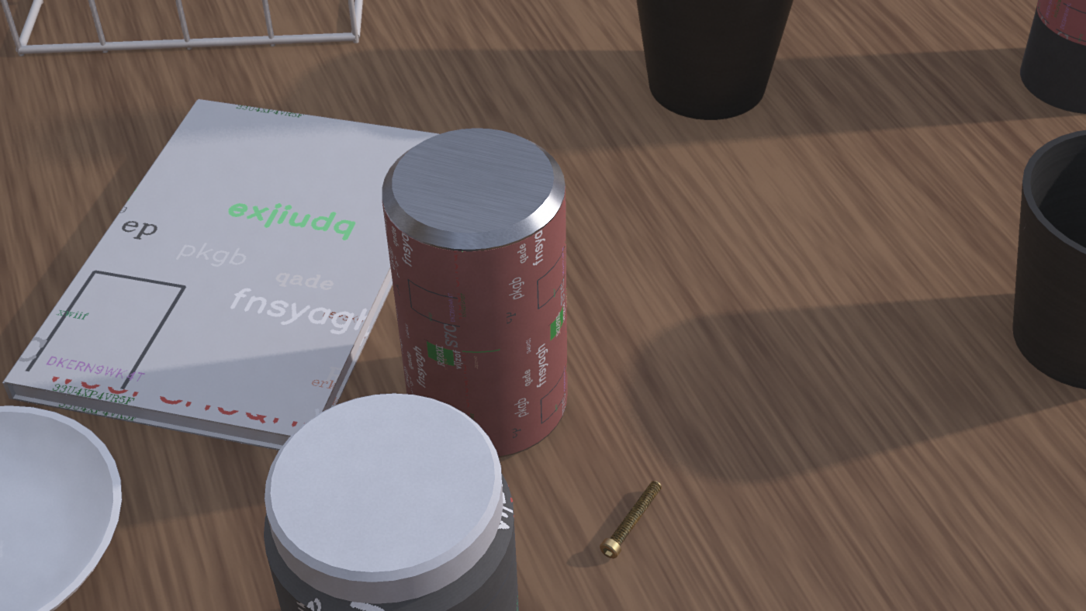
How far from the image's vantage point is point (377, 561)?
41.0cm

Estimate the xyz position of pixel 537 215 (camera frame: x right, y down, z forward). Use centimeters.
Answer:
(-0.2, -3.1, 50.1)

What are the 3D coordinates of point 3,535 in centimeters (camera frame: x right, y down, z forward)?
(-20.7, 8.8, 55.2)

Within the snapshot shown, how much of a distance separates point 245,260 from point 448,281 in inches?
6.89

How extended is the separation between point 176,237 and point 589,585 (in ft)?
0.856

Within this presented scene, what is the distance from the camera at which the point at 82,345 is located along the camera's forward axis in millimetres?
613

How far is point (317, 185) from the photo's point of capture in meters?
0.684

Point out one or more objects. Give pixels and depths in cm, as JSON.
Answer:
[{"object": "book", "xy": [228, 281], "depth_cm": 63.9}, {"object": "bolt", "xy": [629, 521], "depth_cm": 54.9}]

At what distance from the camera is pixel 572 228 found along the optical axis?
2.220ft

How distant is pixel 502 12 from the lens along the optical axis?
2.641 ft

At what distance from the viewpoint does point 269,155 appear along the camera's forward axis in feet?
2.300

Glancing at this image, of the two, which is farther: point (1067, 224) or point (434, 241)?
point (1067, 224)

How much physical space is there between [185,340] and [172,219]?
0.266 feet

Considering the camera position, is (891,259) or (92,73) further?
(92,73)

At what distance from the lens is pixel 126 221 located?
66.9cm

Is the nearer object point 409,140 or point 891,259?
point 891,259

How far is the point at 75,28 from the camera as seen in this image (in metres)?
0.802

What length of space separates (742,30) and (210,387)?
29.9 centimetres
